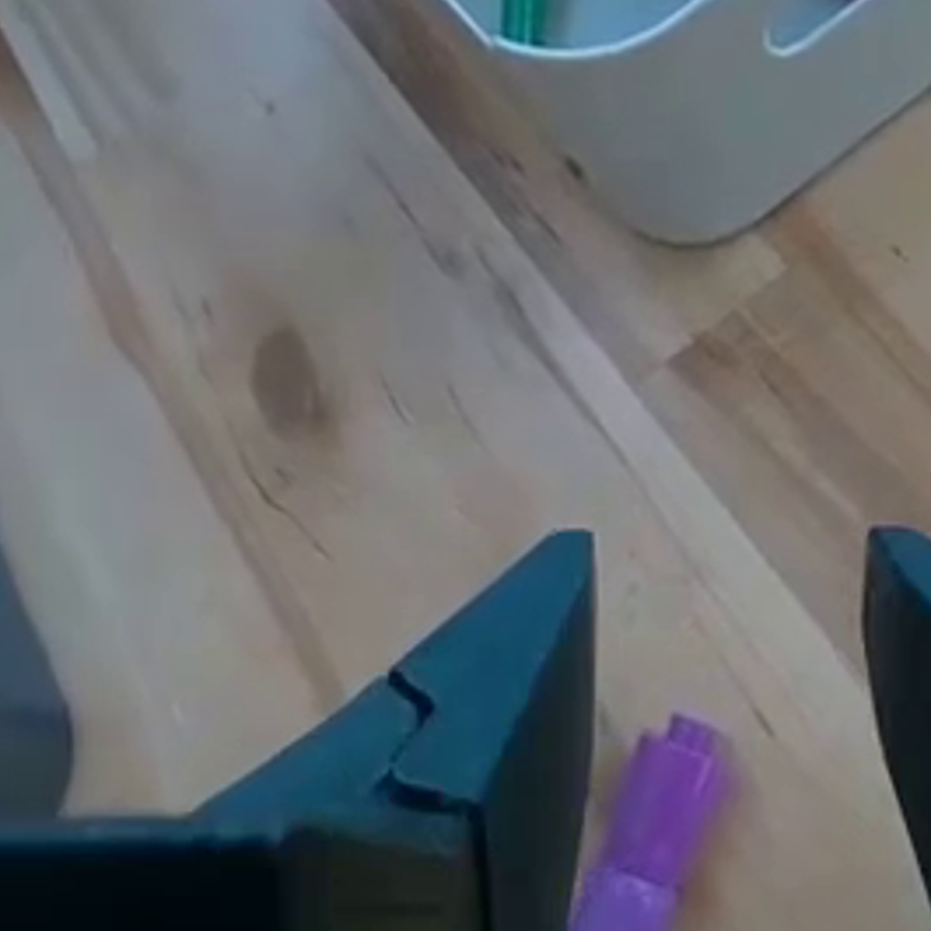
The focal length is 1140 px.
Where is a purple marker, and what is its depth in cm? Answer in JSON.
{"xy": [677, 768], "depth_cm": 20.8}
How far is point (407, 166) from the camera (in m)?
0.29
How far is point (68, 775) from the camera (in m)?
0.25
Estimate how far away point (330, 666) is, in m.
0.25
